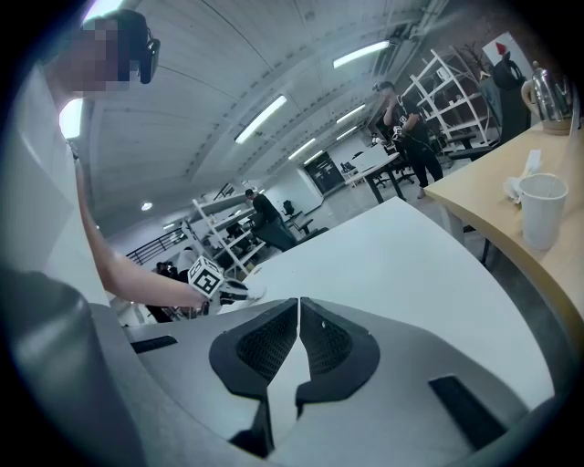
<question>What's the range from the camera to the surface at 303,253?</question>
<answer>0.53 metres.</answer>
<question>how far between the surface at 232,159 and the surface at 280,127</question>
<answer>1.56 metres.</answer>
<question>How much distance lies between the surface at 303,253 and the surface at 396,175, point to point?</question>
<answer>4.10 metres.</answer>
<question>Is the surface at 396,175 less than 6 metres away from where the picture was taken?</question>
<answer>Yes.</answer>
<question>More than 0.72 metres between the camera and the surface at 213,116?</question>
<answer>Yes.</answer>
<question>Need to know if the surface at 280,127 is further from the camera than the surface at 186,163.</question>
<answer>Yes.</answer>
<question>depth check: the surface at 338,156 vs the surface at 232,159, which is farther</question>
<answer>The surface at 338,156.</answer>
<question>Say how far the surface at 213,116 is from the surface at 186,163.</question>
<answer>1.14 metres.</answer>
